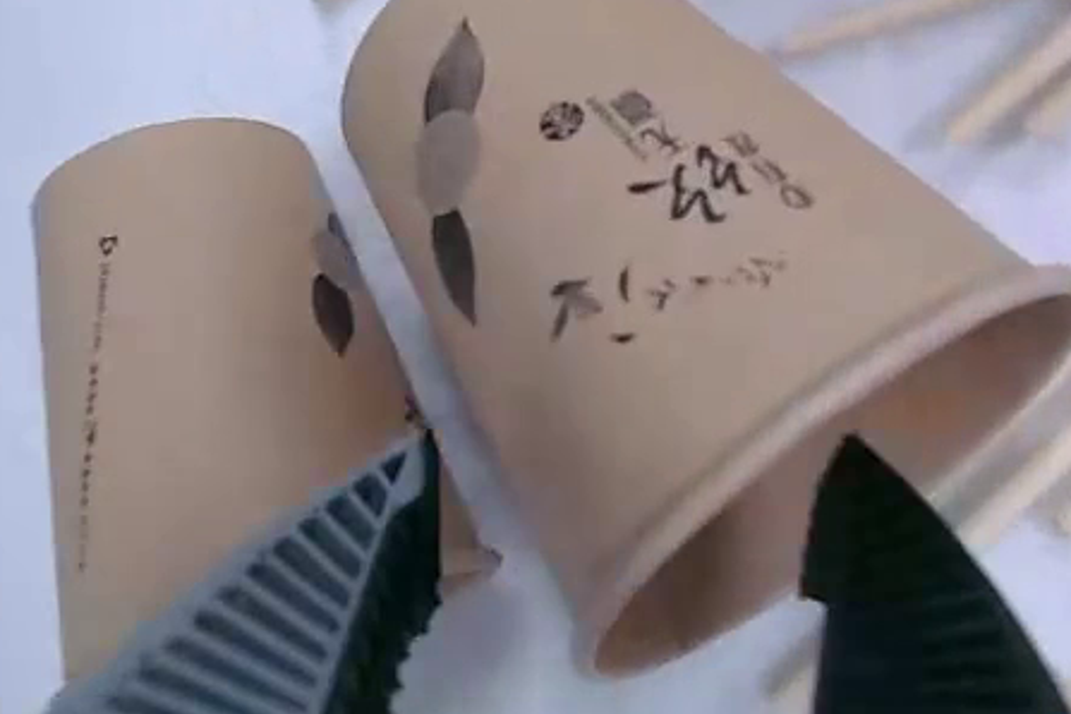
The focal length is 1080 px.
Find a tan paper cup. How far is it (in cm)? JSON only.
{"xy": [679, 276], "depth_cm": 10.8}
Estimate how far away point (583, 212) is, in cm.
11.6
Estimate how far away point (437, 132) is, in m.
0.133
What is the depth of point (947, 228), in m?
0.108
